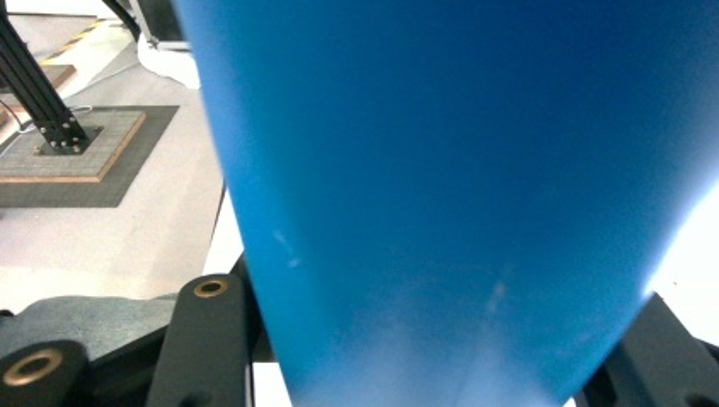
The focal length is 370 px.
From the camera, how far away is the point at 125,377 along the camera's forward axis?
68 millimetres

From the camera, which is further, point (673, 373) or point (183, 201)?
point (183, 201)

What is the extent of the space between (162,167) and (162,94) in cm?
53.7

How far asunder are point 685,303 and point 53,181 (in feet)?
5.37

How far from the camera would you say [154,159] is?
1.34 meters

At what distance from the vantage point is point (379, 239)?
1.92 inches

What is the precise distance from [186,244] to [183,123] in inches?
25.54

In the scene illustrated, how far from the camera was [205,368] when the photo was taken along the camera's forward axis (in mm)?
59

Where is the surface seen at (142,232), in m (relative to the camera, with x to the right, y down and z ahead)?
(-0.652, 0.087, 1.104)

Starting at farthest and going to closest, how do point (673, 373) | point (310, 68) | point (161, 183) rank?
1. point (161, 183)
2. point (673, 373)
3. point (310, 68)

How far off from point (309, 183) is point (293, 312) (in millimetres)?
29

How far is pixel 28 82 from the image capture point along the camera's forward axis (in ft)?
3.96

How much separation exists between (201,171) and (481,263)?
1370mm

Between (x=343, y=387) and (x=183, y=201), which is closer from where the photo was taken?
(x=343, y=387)

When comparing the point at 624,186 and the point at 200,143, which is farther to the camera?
the point at 200,143

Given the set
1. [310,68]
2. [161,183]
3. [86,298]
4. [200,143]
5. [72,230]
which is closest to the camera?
[310,68]

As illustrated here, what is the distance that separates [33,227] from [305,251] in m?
1.47

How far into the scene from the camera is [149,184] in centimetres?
124.9

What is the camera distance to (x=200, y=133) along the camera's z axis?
1450mm

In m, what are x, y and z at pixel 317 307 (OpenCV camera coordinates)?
(-0.007, 0.017, 0.060)

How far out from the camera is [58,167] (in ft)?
4.25

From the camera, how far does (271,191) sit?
47mm

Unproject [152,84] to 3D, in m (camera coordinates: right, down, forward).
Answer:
(-0.970, -0.559, 1.719)
